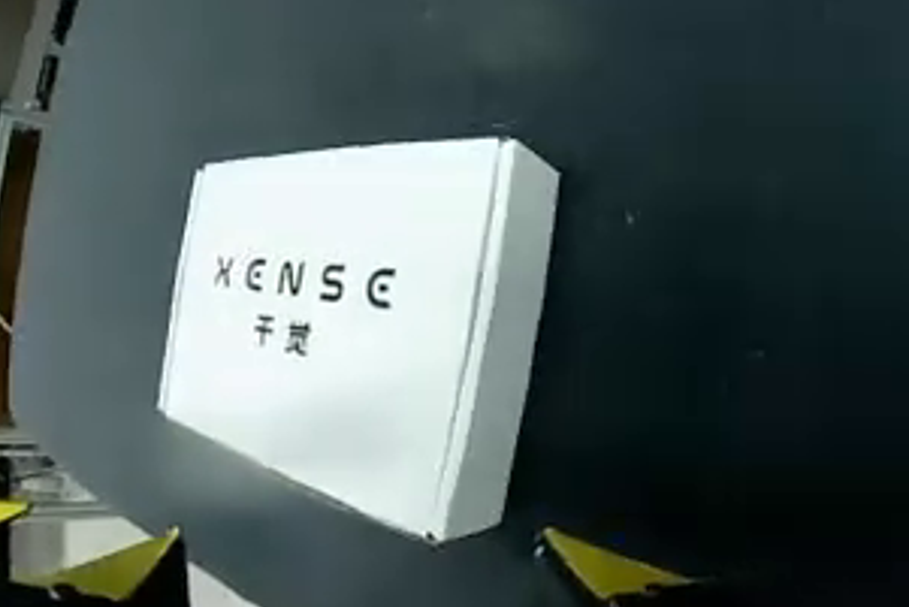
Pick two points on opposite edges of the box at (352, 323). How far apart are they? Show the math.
Real size ≈ 13.5 cm
Opposite edges: (325, 492), (382, 147)
Size in the image = √((382 − 325)² + (492 − 147)²) = 350 px
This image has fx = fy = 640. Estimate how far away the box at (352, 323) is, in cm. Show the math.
Distance = focal length × real size / size in the image = 640 × 13.5 / 350 = 24.7 cm
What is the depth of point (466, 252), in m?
0.209
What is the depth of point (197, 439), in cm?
38.2
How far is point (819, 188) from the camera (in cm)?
16.4
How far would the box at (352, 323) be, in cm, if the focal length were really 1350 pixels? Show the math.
Distance = focal length × real size / size in the image = 1350 × 13.5 / 350 = 52.1 cm
